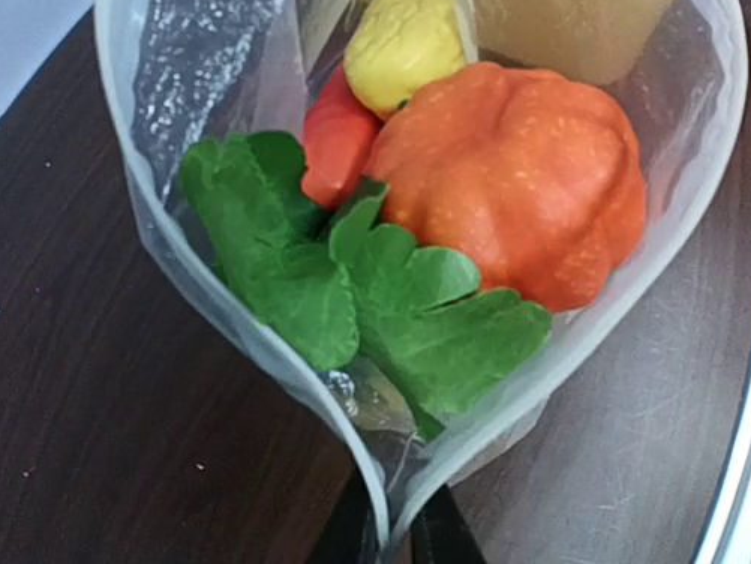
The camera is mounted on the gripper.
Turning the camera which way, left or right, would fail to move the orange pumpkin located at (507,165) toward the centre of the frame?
left
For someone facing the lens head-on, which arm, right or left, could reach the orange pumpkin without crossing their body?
left
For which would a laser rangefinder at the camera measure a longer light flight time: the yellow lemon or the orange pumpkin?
the yellow lemon
